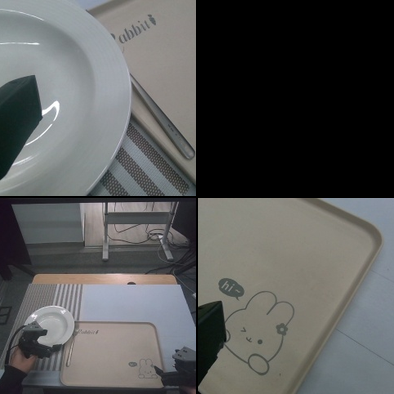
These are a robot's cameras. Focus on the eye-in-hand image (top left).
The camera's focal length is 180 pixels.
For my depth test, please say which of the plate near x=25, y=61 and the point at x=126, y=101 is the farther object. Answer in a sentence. It's the plate near x=25, y=61.
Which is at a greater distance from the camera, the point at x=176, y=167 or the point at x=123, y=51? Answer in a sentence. I think the point at x=123, y=51.
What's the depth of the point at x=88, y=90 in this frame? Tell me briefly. Roughly 16.0 cm.
